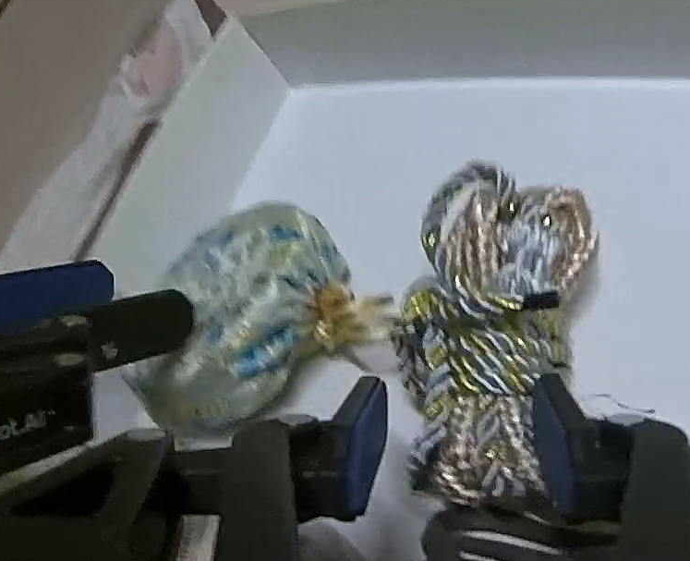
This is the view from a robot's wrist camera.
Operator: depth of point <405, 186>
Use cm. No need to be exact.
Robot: 25 centimeters.
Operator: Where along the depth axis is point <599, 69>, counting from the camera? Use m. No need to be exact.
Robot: 0.23 meters.
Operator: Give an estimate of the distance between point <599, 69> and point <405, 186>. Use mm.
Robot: 83 millimeters.
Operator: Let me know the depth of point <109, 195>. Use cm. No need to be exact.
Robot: 33 centimeters.
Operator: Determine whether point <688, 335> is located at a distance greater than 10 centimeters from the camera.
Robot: Yep.
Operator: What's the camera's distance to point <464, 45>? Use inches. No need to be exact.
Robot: 10 inches.
